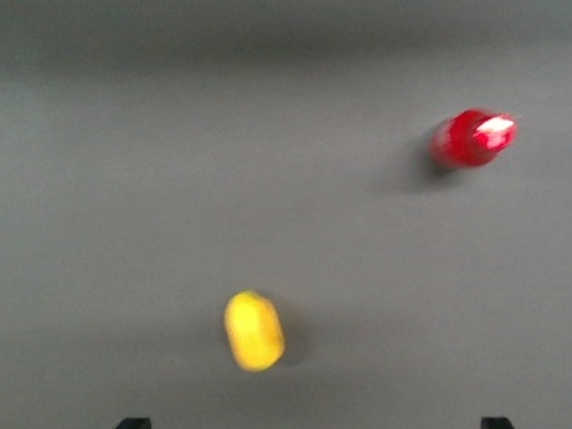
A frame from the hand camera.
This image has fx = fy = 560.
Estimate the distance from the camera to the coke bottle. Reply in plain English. The range from the camera to the coke bottle is 424 mm.
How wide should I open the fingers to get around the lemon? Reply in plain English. The lemon measures 57 mm across.
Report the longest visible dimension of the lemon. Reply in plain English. The longest visible dimension of the lemon is 84 mm.
